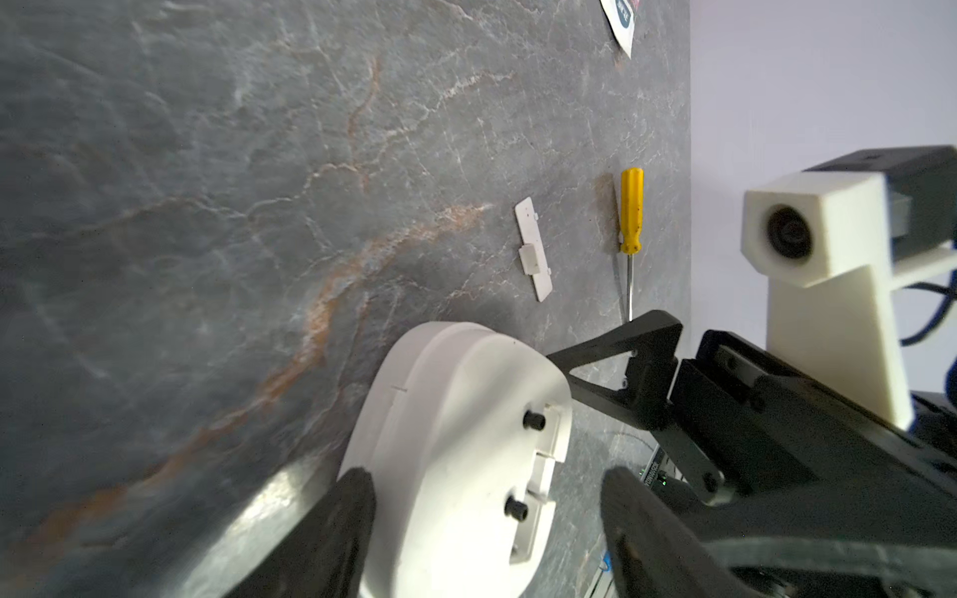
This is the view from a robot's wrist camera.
Operator question: is the screwdriver @ (x=631, y=218) to the gripper's left in this view? Yes or no?
No.
Quick one: in the hand's frame, is the screwdriver @ (x=631, y=218) up or down from the tool line, and how far (mm)?
up by 14
How far away along the pointing direction is the screwdriver @ (x=631, y=218) from the gripper fingertips (mm)?
221
